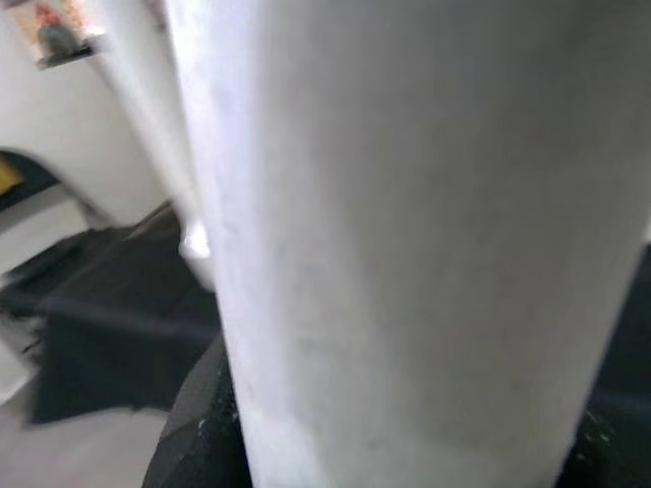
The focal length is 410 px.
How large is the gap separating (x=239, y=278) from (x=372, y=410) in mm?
28

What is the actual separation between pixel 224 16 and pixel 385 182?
0.101 ft

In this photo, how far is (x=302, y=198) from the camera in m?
0.057

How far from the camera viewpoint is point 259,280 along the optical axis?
0.062 m

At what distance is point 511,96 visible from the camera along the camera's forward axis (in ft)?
0.167

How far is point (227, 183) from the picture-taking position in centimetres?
6.1

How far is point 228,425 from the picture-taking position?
6.5cm

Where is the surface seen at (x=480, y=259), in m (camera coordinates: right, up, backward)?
(0.021, -0.003, -0.056)

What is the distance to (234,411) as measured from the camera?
0.221 feet

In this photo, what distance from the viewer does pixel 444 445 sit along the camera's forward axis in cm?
6.1

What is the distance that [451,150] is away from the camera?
54mm

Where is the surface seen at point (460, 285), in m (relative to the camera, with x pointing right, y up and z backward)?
(0.019, -0.007, -0.056)

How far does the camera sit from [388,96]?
2.11 inches

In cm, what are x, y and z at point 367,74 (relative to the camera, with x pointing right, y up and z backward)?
(0.6, 2.1, -5.3)

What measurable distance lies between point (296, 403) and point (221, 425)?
0.013 meters

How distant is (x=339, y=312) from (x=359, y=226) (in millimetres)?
13
